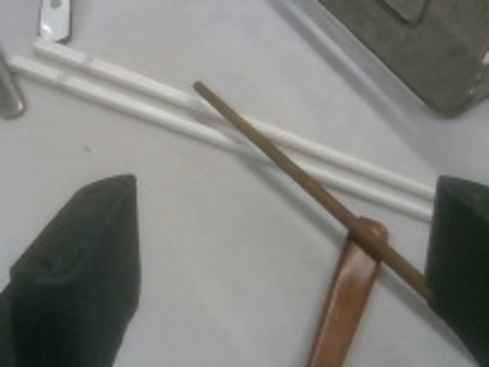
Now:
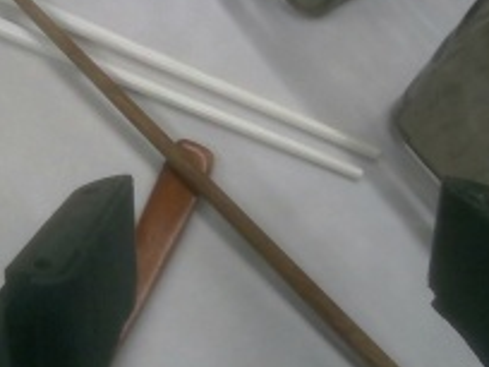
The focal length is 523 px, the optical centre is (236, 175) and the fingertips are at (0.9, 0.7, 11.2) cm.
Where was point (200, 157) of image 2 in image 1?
[376, 229]
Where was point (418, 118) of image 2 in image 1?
out of view
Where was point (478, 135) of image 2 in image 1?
out of view
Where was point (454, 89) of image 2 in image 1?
out of view
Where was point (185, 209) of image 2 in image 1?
[368, 275]
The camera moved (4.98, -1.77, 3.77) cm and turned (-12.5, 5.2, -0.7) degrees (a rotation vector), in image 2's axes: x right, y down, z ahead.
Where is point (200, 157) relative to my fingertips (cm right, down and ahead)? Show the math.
Same point in image 1: (376, 229)
Lens distortion: small
Corrected for the turn = (376, 229) rotated by (12.5, -5.2, 0.7) degrees = (326, 116)
Shift in x = 326 - 200 = 126 px
Pixels from centre = 326 - 236 = 90 px
Depth = (focal length * move right - pixels from centre * move ahead) / shift = (523 * 4.98 - 90 * 3.77) / 126 = (2604.54 - 339.3) / 126 = 2265.24 / 126 = 18.0 cm
Right of the camera = (x - centre x) * depth / focal length = (200 - 236) * 18.0 / 523 = -1.2 cm
Down from the camera = (y - centre y) * depth / focal length = (157 - 175) * 18.0 / 523 = -0.6 cm
Offset = (right, down, depth) - fingertips = (-1.2, -0.6, 18.0) - (0.9, 0.7, 11.2) = (-2.1, -1.3, 6.8) cm
Would closing now pinch that exact spot? no
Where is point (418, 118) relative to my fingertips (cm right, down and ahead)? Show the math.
Same point in image 1: out of view, so can't triangulate
Estimated depth ~ 18.2 cm
Right of the camera = (x - centre x) * depth / focal length = (418 - 236) * 18.2 / 523 = 6.3 cm
Down from the camera = (y - centre y) * depth / focal length = (118 - 175) * 18.2 / 523 = -2.0 cm
Offset = (right, down, depth) - fingertips = (6.3, -2.0, 18.2) - (0.9, 0.7, 11.2) = (5.4, -2.7, 7.0) cm
Would closing now pinch that exact spot? no
